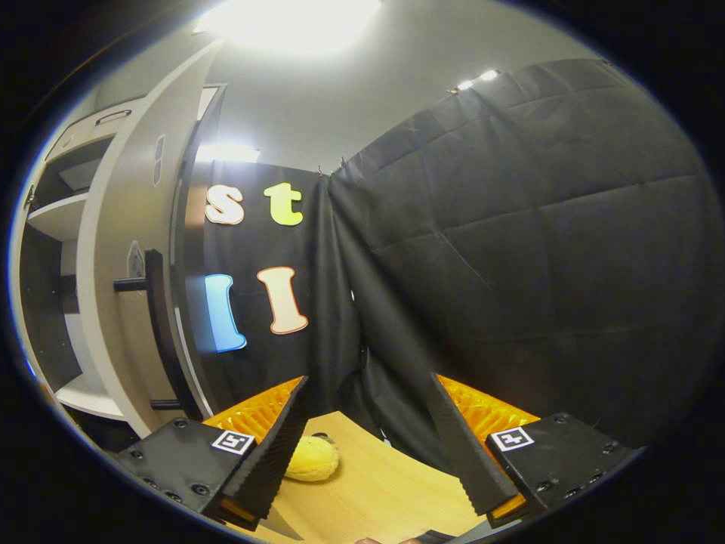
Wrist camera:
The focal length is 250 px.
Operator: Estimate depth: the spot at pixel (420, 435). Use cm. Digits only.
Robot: 71.1
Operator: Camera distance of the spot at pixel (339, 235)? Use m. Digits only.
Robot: 1.094
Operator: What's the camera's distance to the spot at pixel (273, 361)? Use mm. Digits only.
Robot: 781
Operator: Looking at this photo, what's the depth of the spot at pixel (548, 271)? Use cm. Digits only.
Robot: 42.8
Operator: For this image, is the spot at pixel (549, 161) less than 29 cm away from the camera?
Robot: No
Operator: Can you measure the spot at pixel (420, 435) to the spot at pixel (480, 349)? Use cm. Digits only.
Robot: 51.1
